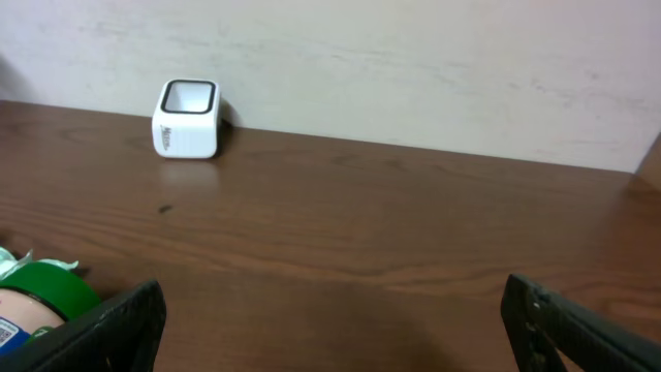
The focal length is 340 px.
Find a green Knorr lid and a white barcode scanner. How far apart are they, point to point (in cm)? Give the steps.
Green Knorr lid: at (39, 279), depth ≈ 21.3 cm
White barcode scanner: at (184, 120), depth ≈ 46.8 cm
Offset across the image ≈ 15.2 cm
Depth offset = 46.8 - 21.3 = 25.5 cm
Straight-line distance = √(offset across the image² + depth offset²) = √(15.2² + 25.5²) = 29.7 cm
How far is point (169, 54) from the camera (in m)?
0.560
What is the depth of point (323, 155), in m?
0.547
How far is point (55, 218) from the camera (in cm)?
35.5
